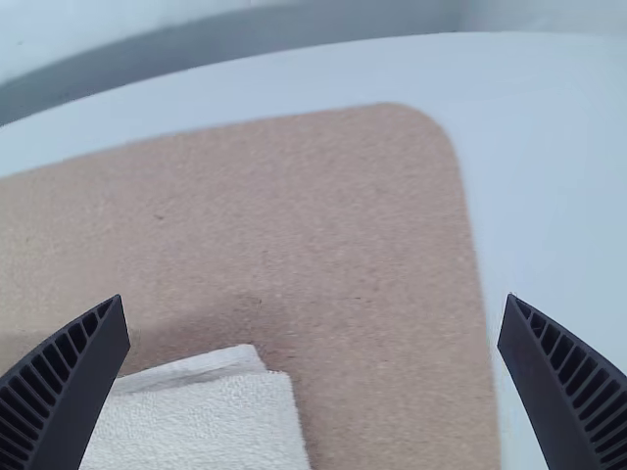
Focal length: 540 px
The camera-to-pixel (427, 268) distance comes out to twenty-nine centimetres.
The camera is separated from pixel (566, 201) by thirty centimetres.
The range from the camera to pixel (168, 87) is thirty-six centimetres.
